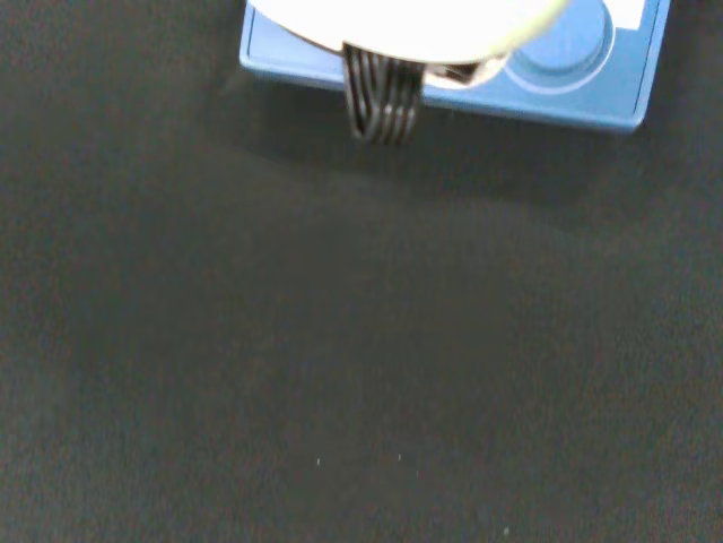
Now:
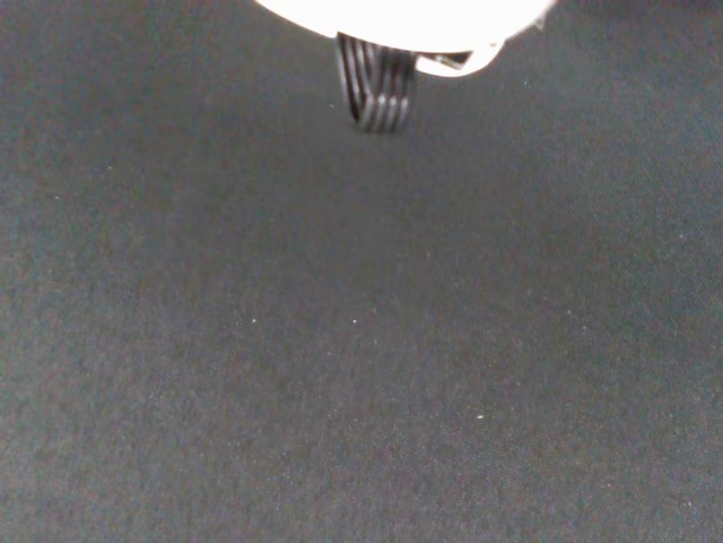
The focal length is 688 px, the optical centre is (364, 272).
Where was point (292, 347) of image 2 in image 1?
[346, 481]
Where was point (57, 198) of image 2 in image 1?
[158, 372]
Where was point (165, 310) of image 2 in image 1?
[244, 456]
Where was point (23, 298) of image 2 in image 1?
[129, 453]
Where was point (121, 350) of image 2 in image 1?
[208, 491]
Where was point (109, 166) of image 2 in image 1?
[200, 346]
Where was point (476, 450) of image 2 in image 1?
out of view
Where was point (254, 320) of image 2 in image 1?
[315, 461]
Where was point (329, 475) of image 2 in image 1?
out of view
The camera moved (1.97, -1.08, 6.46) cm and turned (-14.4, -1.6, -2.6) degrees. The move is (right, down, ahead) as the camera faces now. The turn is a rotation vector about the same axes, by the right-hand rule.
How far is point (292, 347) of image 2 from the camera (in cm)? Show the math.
Same point in image 1: (346, 481)
Lens distortion: small
Without the rotation = (346, 481) rotated by (14.4, 1.6, 2.6) degrees = (360, 301)
Disparity in x = 360 − 292 = 68 px
Pixels from centre = 360 − 364 = -4 px
Depth = (focal length × move right − pixels from centre × move ahead) ÷ disparity = (688 × 1.97 − (-4) × 6.46) ÷ 68 = (1355.36 − (-25.84)) ÷ 68 = 1381.2 ÷ 68 = 20.3 cm
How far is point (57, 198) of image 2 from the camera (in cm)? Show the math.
Same point in image 1: (158, 372)
Lens distortion: small
Without the rotation = (158, 372) rotated by (14.4, 1.6, 2.6) degrees = (179, 189)
Disparity in x = 179 − 57 = 122 px
Pixels from centre = 179 − 364 = -185 px
Depth = (focal length × move right − pixels from centre × move ahead) ÷ disparity = (688 × 1.97 − (-185) × 6.46) ÷ 122 = (1355.36 − (-1195.1)) ÷ 122 = 2550.46 ÷ 122 = 20.9 cm
